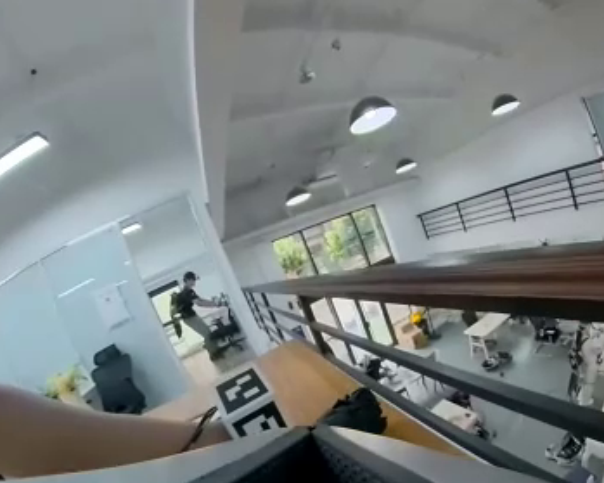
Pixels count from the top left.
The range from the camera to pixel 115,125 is 2887 mm.
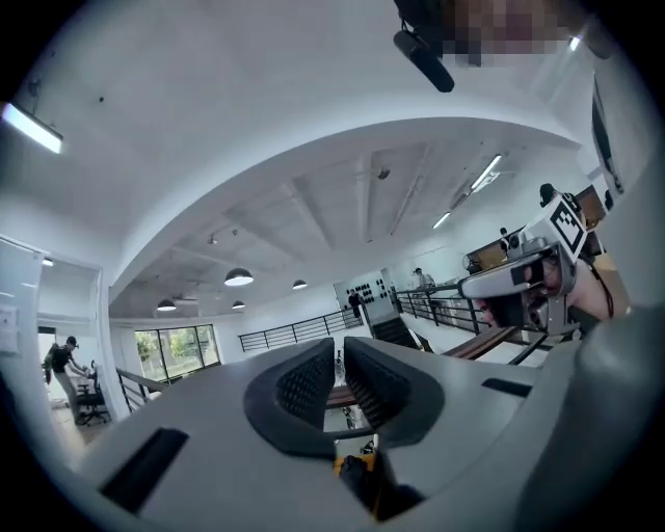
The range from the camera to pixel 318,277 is 6736 mm.
